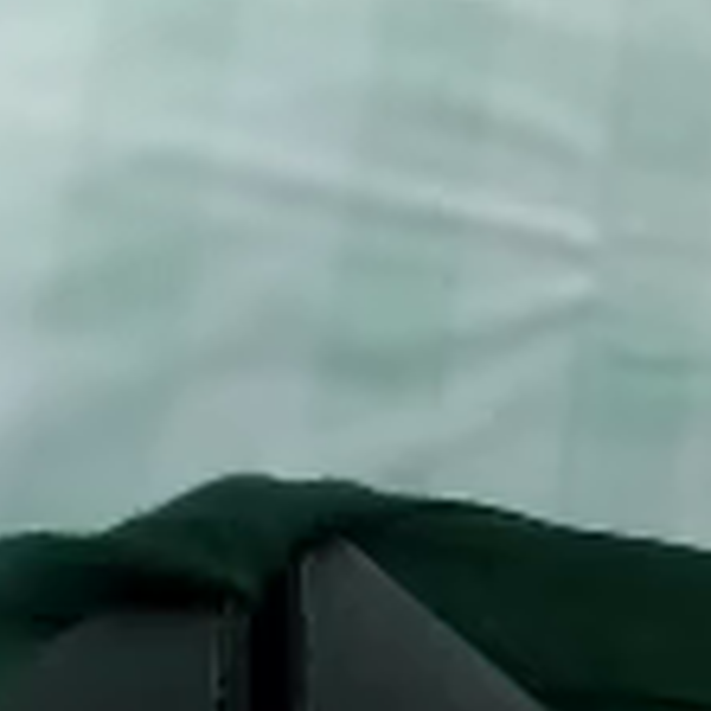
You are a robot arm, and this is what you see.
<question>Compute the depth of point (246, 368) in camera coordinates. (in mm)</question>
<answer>roughly 420 mm</answer>
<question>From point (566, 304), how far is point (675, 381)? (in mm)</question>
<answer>roughly 41 mm</answer>
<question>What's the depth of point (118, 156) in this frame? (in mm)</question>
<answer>roughly 413 mm</answer>
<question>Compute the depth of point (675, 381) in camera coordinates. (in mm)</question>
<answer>roughly 462 mm</answer>
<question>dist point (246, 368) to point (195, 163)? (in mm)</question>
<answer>roughly 58 mm</answer>
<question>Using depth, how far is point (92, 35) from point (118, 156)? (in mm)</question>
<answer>roughly 34 mm</answer>
